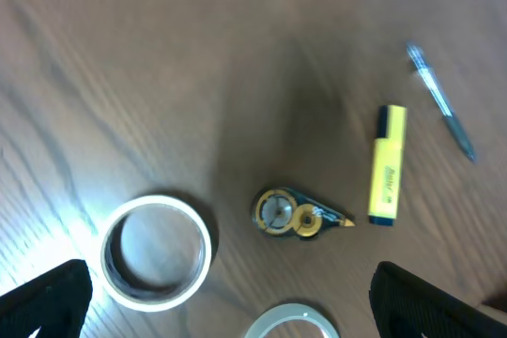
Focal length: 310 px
To make the tape roll at column 145, row 299's bounding box enclose the yellow highlighter at column 391, row 114 as well, do you extend it on the left or right side?
A) right
B) left
Answer: A
If the yellow highlighter at column 391, row 114 and the yellow-black correction tape dispenser at column 289, row 215 were packed into a tray keeping their left-to-right order from the photo, which end would the yellow highlighter at column 391, row 114 go in, right or left?
A) left
B) right
Answer: B
Suppose something hits the yellow-black correction tape dispenser at column 289, row 215 on the side opposite the pen at column 415, row 52. Does the yellow-black correction tape dispenser at column 289, row 215 move right or left in the image?
A) left
B) right
Answer: B
Should the camera swing right or left to bring the tape roll at column 145, row 299 toward the centre of the view?
A) right
B) left
Answer: B
